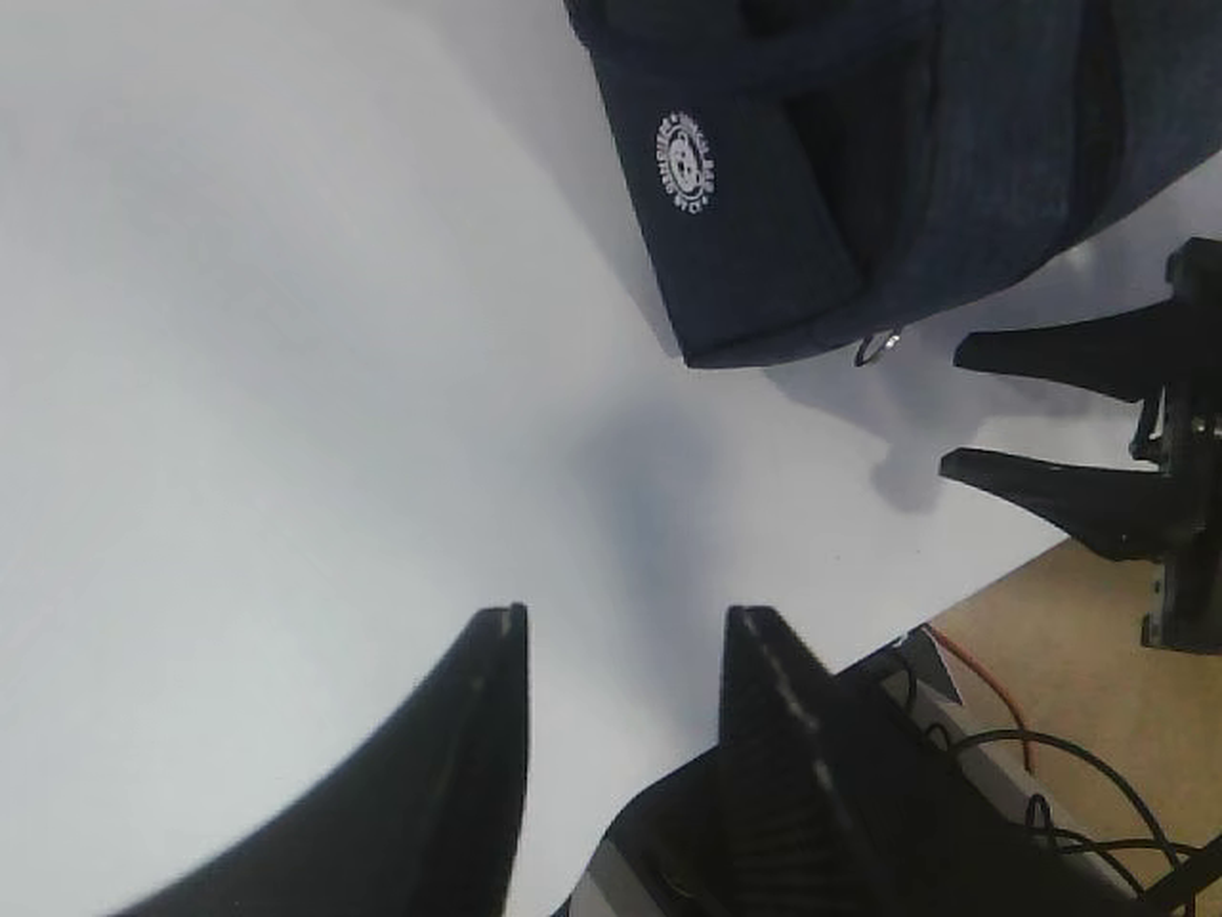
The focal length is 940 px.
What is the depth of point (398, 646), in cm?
35.0
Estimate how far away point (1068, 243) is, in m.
0.268
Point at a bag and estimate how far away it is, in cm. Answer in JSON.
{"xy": [860, 155], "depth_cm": 25.3}
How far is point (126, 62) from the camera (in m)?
0.333
